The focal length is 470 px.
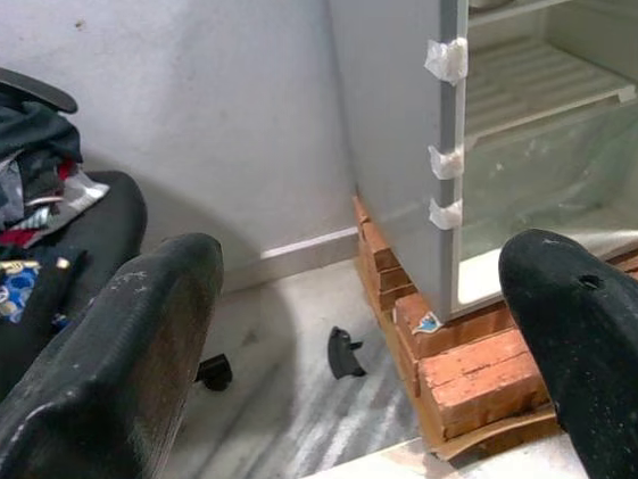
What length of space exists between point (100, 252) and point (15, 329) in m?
0.163

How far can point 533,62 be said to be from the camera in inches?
30.63

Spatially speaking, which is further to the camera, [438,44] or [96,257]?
[96,257]

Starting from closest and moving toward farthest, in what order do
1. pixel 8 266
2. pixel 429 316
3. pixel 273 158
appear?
pixel 8 266 < pixel 429 316 < pixel 273 158

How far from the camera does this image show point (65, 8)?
2.480 ft

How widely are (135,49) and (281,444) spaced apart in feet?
2.537

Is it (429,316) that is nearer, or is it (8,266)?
(8,266)

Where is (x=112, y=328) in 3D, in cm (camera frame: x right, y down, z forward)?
(-2.8, 1.2, 6.2)

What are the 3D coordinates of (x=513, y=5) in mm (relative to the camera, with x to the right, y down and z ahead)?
(244, -294, 556)

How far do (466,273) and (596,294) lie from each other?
0.746 m

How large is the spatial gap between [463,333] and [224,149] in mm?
595

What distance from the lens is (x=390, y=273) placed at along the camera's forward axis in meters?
0.968

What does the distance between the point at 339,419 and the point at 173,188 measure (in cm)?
58.4

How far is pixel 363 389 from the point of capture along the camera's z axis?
0.927m

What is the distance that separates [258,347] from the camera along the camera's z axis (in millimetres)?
1041

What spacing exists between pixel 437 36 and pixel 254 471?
779mm

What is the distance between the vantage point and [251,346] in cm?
104.6

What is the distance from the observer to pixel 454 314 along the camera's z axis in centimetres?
75.1

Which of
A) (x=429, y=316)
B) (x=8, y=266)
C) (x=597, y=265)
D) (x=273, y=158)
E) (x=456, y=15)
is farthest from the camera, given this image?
(x=273, y=158)

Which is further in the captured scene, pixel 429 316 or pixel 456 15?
pixel 429 316

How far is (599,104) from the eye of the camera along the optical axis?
0.671 metres

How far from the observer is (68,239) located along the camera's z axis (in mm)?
657

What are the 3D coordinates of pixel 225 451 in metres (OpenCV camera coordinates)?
(-0.178, 0.406, 0.879)
